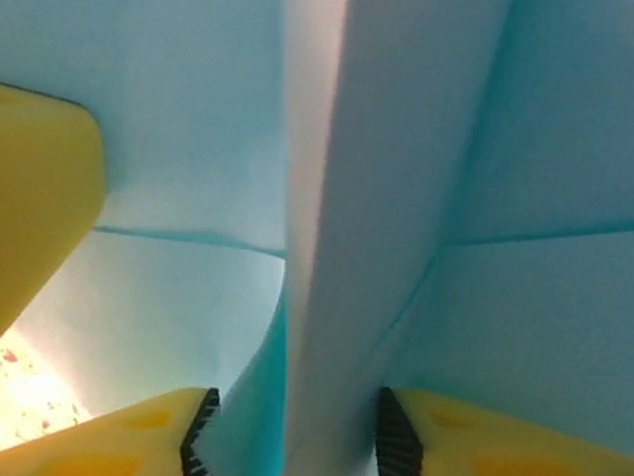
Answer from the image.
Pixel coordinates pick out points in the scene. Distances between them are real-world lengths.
The spot at pixel (428, 151) and the spot at pixel (633, 74): distance?
0.03 m
The spot at pixel (431, 50) — depth?
[A] 0.06 m [B] 0.10 m
[A]
depth of the spot at pixel (633, 74)
[A] 0.04 m [B] 0.08 m
[B]
